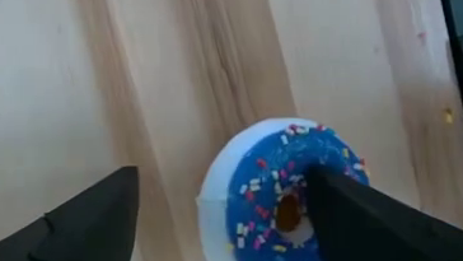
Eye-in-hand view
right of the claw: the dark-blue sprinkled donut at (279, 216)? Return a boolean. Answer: True
